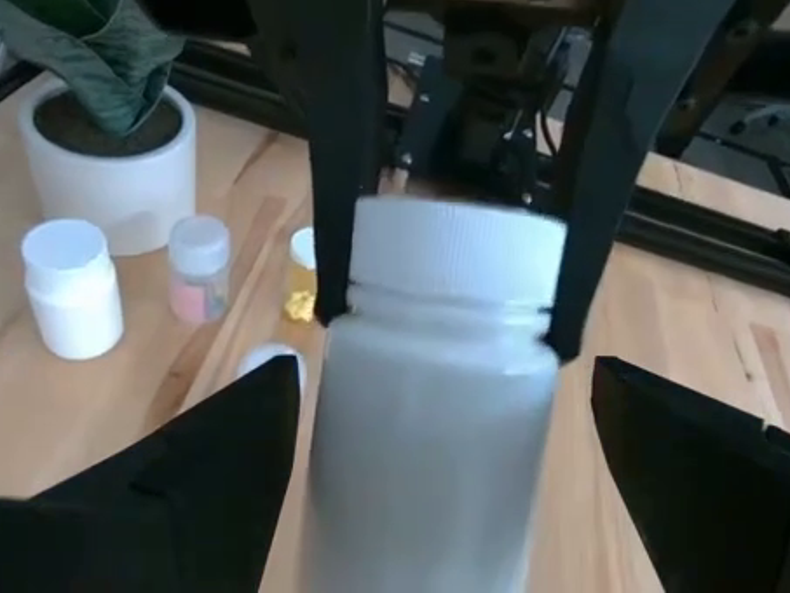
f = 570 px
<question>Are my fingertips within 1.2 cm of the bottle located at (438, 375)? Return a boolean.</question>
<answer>false</answer>
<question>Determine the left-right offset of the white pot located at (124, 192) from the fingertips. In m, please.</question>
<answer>0.170 m to the left or so.</answer>
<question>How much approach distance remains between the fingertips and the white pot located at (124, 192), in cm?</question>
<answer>Roughly 22.2 cm.</answer>
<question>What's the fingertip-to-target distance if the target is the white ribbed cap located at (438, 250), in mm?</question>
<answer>Distance is 34 mm.</answer>
